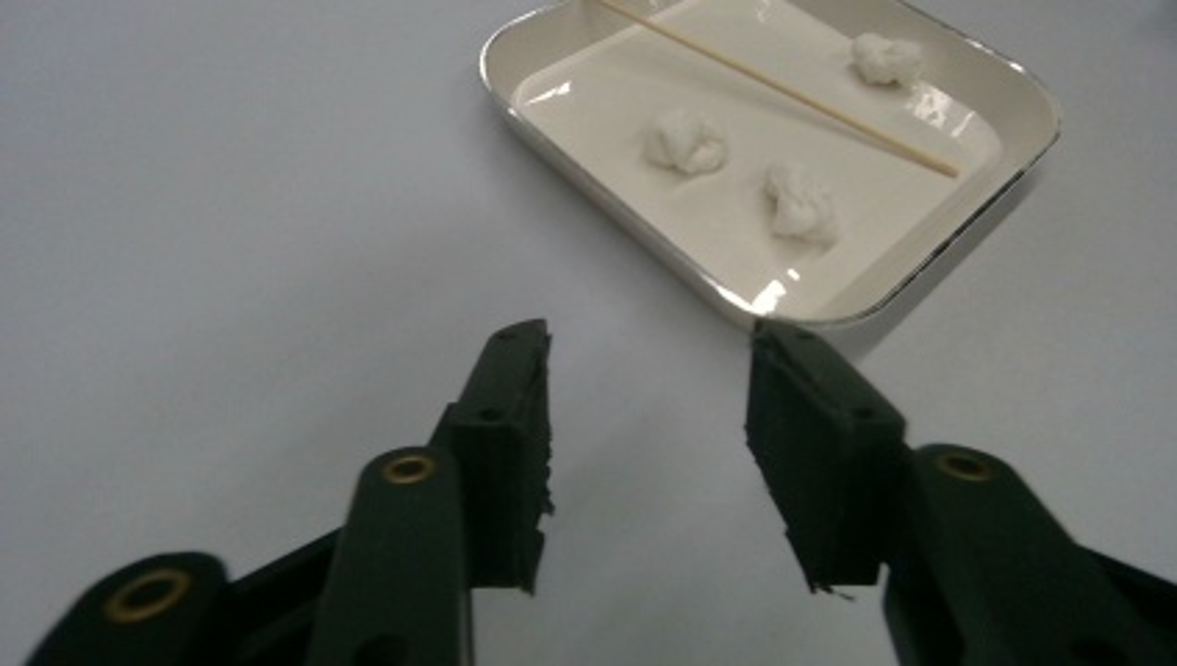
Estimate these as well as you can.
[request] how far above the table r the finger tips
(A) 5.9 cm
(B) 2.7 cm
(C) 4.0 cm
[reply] C
